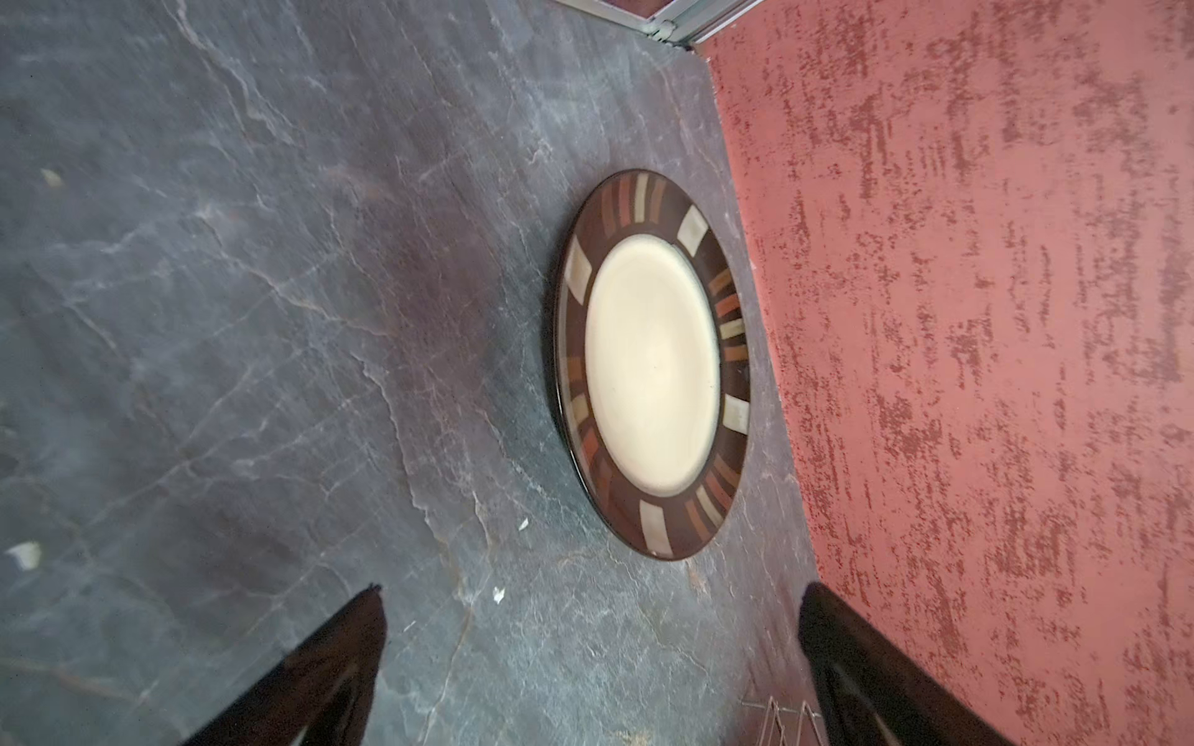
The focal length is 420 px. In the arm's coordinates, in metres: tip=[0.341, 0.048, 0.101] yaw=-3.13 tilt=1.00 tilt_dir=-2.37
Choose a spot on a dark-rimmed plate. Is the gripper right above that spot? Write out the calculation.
Dark-rimmed plate: at (653, 365)
Going straight down, the gripper lands at: (397, 547)
Error right in the picture ≈ 0.153 m
Error up in the picture ≈ 0.081 m
Picture right, in the arm's axes = (cos(yaw), sin(yaw)) = (cos(-3.13), sin(-3.13)) = (-1.000, -0.012)
Picture up, in the arm's axes = (-sin(yaw), cos(yaw)) = (0.012, -1.000)
Move = error right × picture right + error up × picture up = 0.153 × (-1.000, -0.012) + 0.081 × (0.012, -1.000) = (-0.152, -0.083) m
Goal = tip + move = (0.341, 0.048) + (-0.152, -0.083) = (0.189, -0.035) m
Distance to move = √((-0.152)² + (-0.083)²) = 0.173 m
Lined up (within 0.02 m)? 0.173 ≥ 0.02, so no
